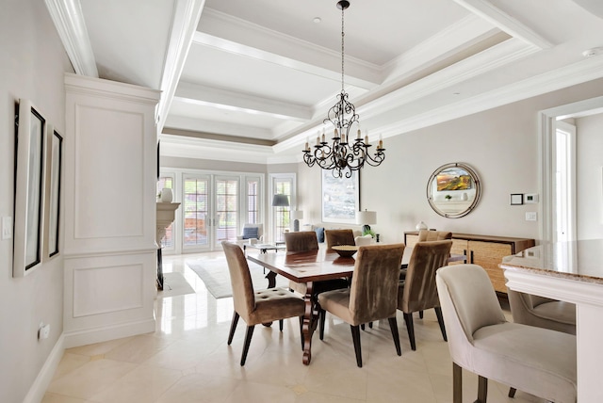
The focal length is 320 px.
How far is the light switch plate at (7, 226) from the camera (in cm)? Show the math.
Opposite edges: (7, 216), (7, 239)
True size ≈ 11.1 cm
Apparent size = 239 − 216 = 23 px
Distance from the camera = focal length × true size ÷ apparent size = 320 × 11.1 ÷ 23 = 154.4 cm
